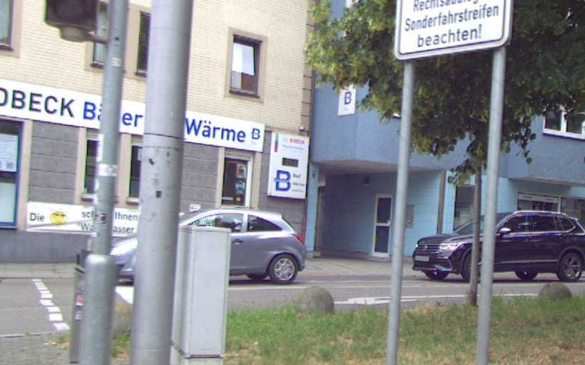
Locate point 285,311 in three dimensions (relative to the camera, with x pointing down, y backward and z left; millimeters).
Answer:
(1431, -8283, 67)

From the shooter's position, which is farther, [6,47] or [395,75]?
[6,47]

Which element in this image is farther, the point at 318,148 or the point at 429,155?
the point at 318,148

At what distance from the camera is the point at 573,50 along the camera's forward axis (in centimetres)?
569

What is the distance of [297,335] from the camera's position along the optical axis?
7.47m

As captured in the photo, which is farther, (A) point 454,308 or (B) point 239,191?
(B) point 239,191

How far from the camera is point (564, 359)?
20.3ft

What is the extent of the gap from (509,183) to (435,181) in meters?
2.70

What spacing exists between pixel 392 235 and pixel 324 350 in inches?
648

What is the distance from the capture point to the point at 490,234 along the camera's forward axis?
4.59 m

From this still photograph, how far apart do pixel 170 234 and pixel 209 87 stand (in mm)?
14815

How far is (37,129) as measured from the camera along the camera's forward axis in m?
18.2

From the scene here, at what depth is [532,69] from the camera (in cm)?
559

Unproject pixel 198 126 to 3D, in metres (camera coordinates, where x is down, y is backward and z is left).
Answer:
(-1.46, -20.26, 2.53)

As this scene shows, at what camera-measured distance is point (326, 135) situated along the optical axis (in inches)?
843

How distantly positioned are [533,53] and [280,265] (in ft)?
30.3

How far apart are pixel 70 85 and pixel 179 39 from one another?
44.9 ft

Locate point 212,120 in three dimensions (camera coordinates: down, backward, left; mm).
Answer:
(-1652, -20578, 2201)

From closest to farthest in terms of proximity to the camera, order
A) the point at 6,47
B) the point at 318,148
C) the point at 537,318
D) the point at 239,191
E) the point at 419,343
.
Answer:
1. the point at 419,343
2. the point at 537,318
3. the point at 6,47
4. the point at 318,148
5. the point at 239,191

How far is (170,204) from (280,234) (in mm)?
8381

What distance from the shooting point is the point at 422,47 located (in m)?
4.73

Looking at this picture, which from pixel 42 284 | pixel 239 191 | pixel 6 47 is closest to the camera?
pixel 42 284

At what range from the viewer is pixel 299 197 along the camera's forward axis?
2205 cm
